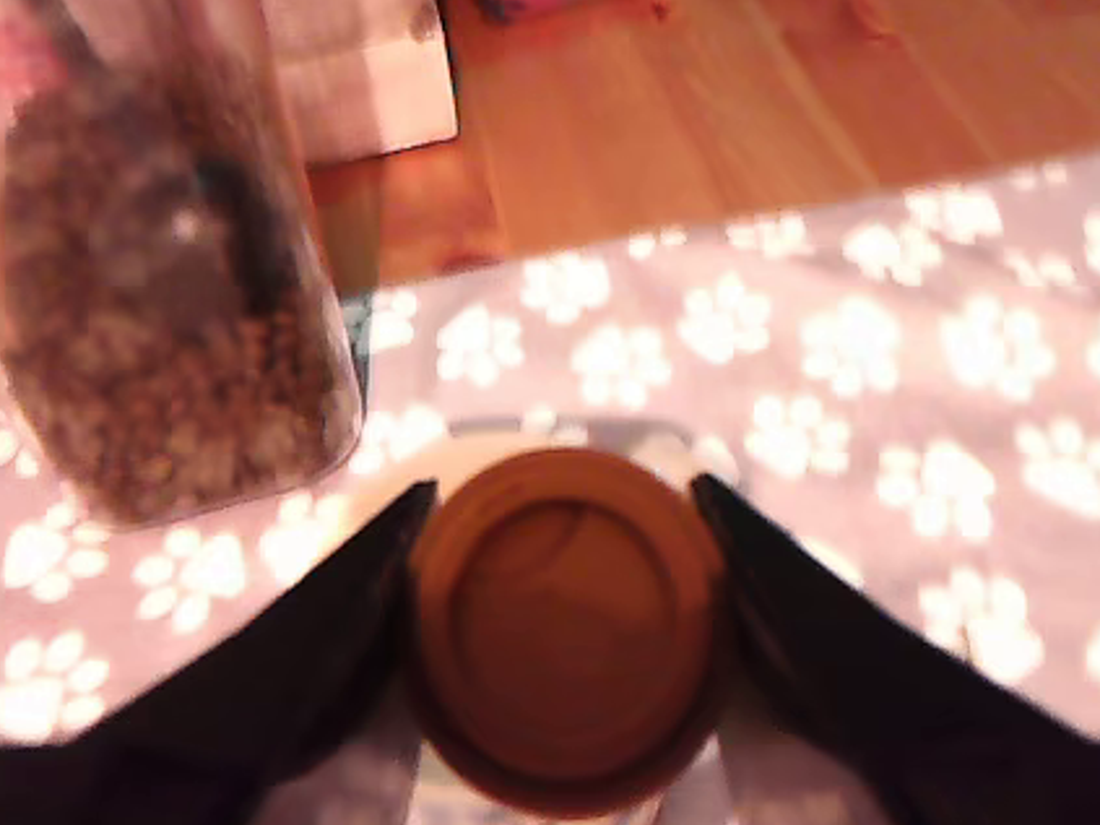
> Am I right that the orange-brown coffee capsule seen at <565, 610> is wider than 1 centimeter?
Yep.
> Which is nearer to us in this shot, the paw-print cloth seen at <973, 402> or the orange-brown coffee capsule seen at <565, 610>?
orange-brown coffee capsule
> What's the 3D distance the orange-brown coffee capsule seen at <565, 610> to the paw-print cloth seen at <973, 402>? Report lengths in centimetres. Number only.
28.7
